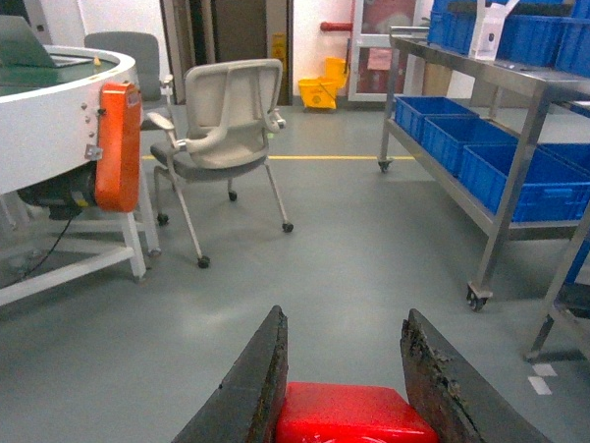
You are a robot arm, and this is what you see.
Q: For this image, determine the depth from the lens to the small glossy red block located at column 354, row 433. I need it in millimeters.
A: 73 millimeters.
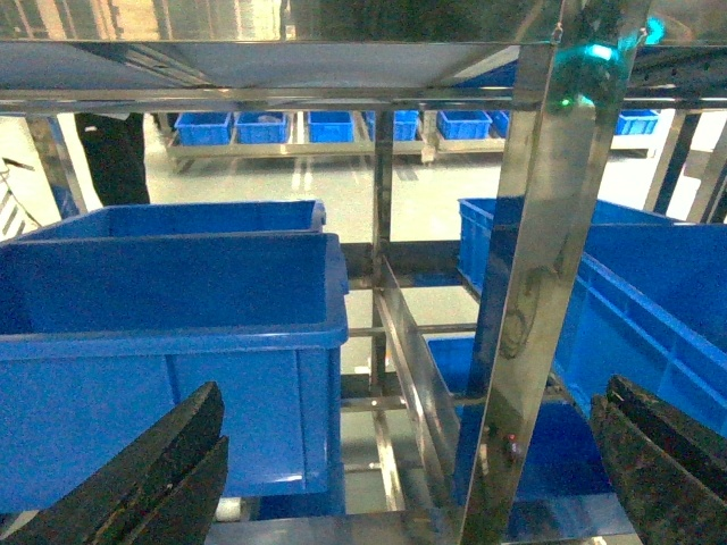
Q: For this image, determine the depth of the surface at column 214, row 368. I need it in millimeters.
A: 363 millimeters.
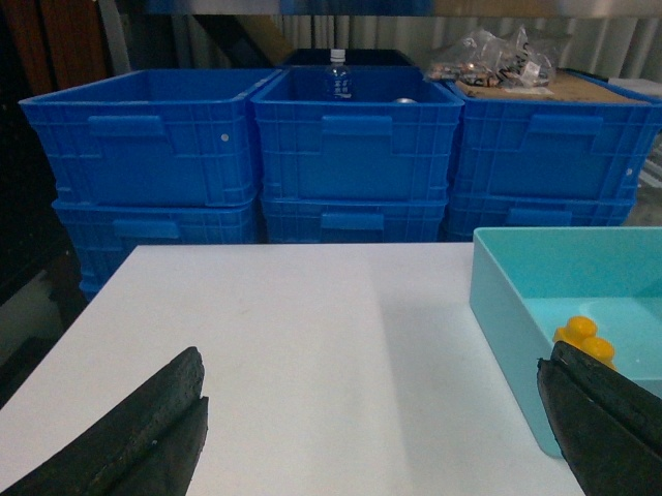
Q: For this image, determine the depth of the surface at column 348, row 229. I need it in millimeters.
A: 692 millimeters.
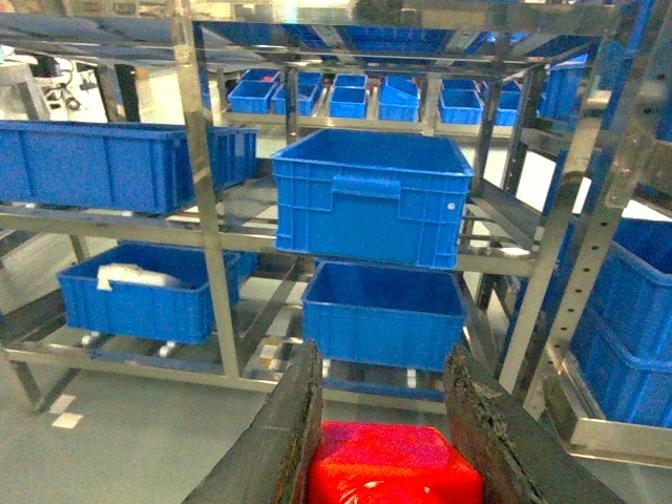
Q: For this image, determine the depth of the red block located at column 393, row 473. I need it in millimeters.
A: 73 millimeters.
